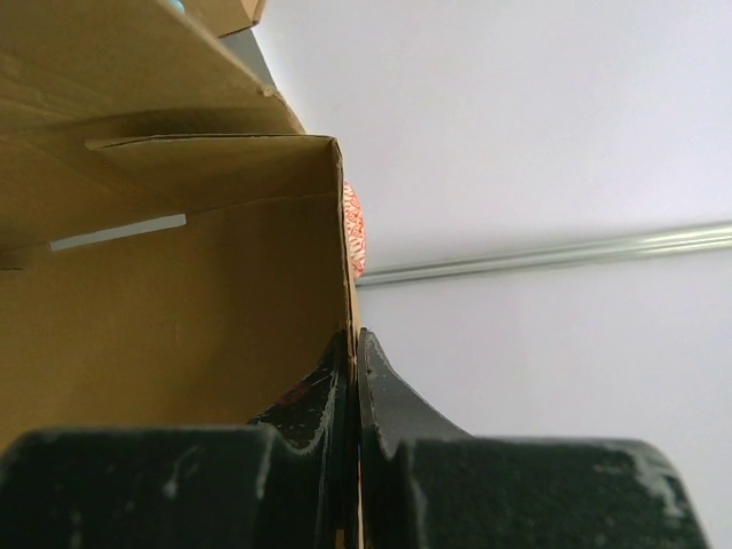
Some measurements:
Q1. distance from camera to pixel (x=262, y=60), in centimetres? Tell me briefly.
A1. About 54.4 centimeters.

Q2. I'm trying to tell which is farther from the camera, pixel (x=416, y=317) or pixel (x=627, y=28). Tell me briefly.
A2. Pixel (x=416, y=317), I'd say.

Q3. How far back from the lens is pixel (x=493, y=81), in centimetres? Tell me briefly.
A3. Maybe 58.4 centimeters.

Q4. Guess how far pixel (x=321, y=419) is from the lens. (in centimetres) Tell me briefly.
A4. 7.9 centimeters.

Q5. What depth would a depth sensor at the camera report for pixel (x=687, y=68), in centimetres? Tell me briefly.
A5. Looks like 55.1 centimeters.

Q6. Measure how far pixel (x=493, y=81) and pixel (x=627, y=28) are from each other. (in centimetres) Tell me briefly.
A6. My estimate is 15.8 centimeters.

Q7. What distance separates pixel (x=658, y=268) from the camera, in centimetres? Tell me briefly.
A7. The depth is 74.7 centimeters.

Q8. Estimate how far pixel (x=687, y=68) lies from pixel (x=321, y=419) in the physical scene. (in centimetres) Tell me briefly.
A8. Approximately 68.7 centimeters.

